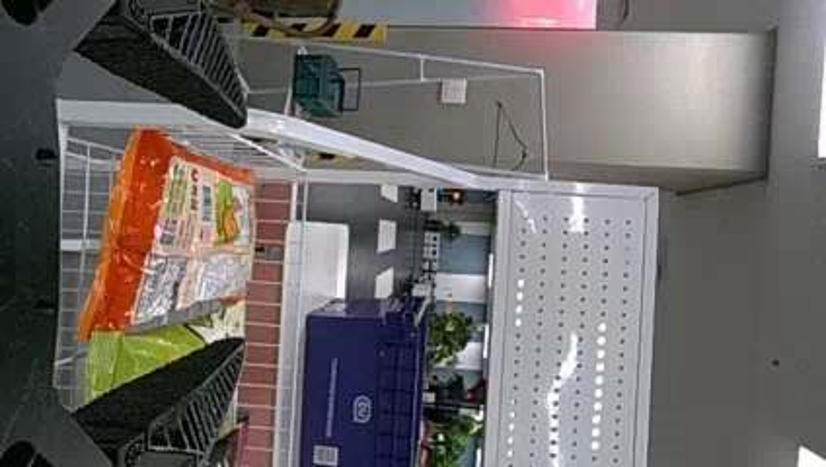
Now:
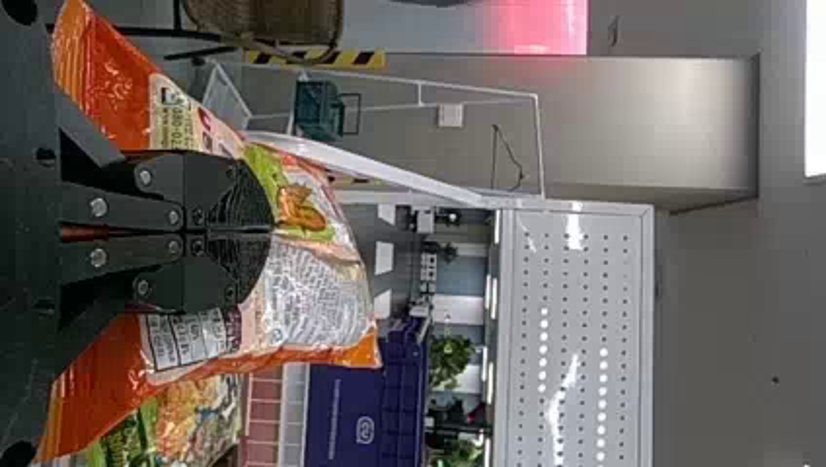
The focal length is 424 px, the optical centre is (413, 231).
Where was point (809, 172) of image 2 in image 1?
[821, 153]
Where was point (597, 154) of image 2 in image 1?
[603, 133]
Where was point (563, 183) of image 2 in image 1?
[568, 162]
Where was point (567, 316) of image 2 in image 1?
[565, 303]
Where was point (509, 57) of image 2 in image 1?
[515, 31]
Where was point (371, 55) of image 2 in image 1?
[372, 28]
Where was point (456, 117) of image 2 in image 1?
[460, 93]
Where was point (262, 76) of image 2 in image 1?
[260, 50]
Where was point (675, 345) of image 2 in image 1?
[675, 326]
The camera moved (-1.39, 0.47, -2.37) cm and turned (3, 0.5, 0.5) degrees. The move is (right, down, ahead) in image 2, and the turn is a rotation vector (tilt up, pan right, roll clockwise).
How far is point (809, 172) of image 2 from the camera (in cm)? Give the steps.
In image 1: (821, 153)
Lens distortion: small
With the camera's turn undone = (821, 153) rotated by (-3, -0.5, -0.5) degrees = (810, 173)
Shift in x = 810 - 809 = 1 px, too small to triangulate
Depth ~ 178.9 cm
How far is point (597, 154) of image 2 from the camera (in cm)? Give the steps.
In image 1: (603, 133)
Lens distortion: small
With the camera's turn undone = (603, 133) rotated by (-3, -0.5, -0.5) degrees = (596, 155)
Shift in x = 596 - 597 = -1 px, too small to triangulate
Depth ~ 216.2 cm
